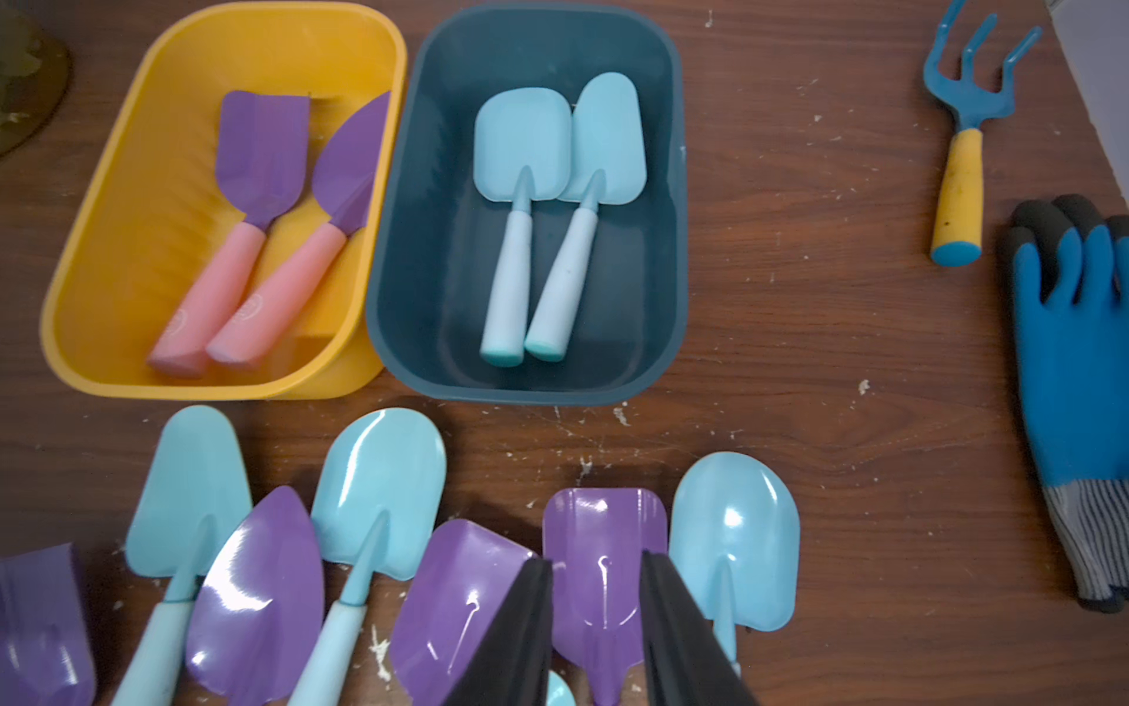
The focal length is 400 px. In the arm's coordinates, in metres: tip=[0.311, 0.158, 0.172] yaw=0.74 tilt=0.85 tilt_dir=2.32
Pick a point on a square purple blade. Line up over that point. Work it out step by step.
Square purple blade: at (601, 532)
Going straight down, the gripper lands at: (590, 550)
Error right in the picture ≈ 0.007 m
Error up in the picture ≈ 0.009 m
Picture right, in the arm's axes = (cos(yaw), sin(yaw)) = (cos(0.74), sin(0.74)) = (0.738, 0.674)
Picture up, in the arm's axes = (-sin(yaw), cos(yaw)) = (-0.674, 0.738)
Move = error right × picture right + error up × picture up = 0.007 × (0.738, 0.674) + 0.009 × (-0.674, 0.738) = (-0.001, 0.011) m
Goal = tip + move = (0.311, 0.158) + (-0.001, 0.011) = (0.310, 0.169) m
Distance to move = √((-0.001)² + 0.011²) = 0.011 m
Lined up before moving (within 0.02 m)? 0.011 < 0.02, so yes
